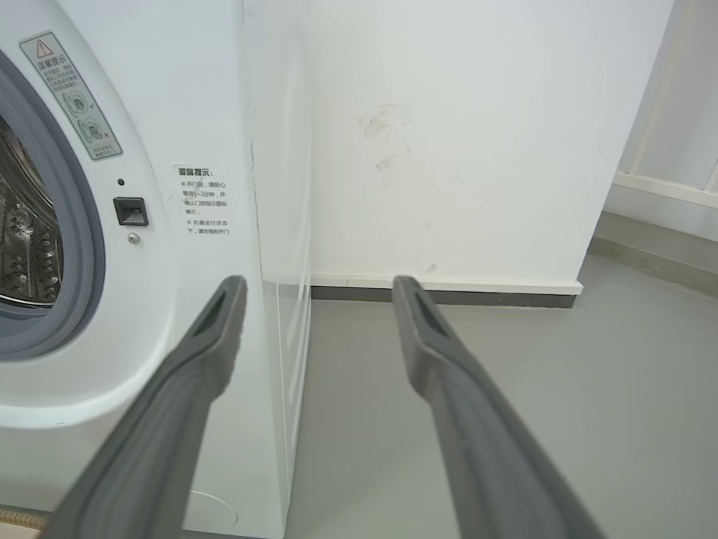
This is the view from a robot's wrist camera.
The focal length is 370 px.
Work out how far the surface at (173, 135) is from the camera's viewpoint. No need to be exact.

21 cm

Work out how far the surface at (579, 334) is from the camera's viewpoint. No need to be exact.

93 cm

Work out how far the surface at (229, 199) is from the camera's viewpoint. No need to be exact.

24 cm

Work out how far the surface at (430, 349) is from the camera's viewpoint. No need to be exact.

9 cm

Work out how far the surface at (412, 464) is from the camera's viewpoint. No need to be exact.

62 cm

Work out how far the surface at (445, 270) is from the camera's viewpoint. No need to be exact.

96 cm

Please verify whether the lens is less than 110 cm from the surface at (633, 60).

yes

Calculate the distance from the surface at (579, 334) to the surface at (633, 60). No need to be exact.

59 cm

